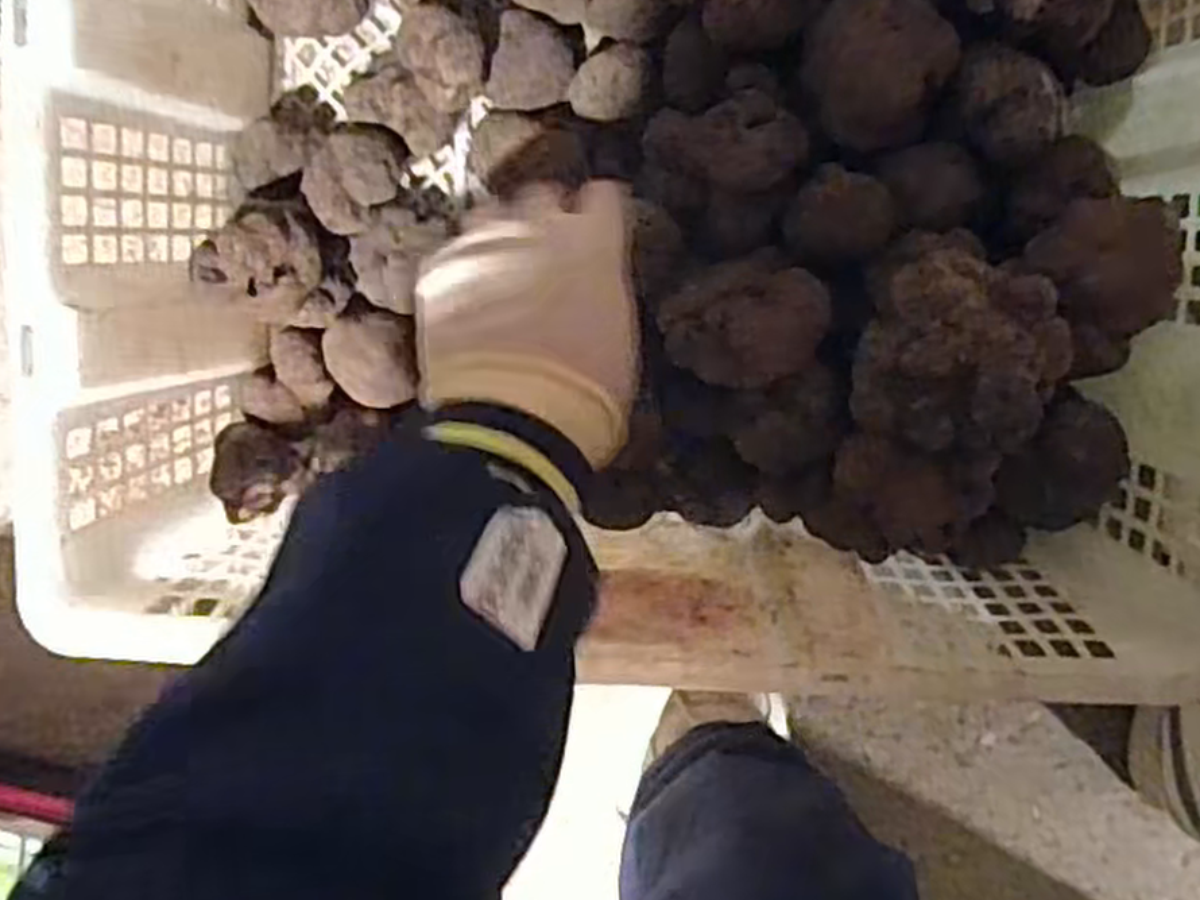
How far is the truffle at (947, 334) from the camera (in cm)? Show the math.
Edges: (851, 353), (1073, 353)
Real size ≈ 9.5 cm
Apparent size = 1073 - 851 = 222 px
Focal length ≈ 1070 px
Depth = focal length · real size / apparent size = 1070 · 9.5 / 222 = 45.8 cm
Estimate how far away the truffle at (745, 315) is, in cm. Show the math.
Edges: (657, 318), (833, 318)
Real size ≈ 8.0 cm
Apparent size = 833 - 657 = 176 px
Depth = focal length · real size / apparent size = 1070 · 8.0 / 176 = 48.6 cm
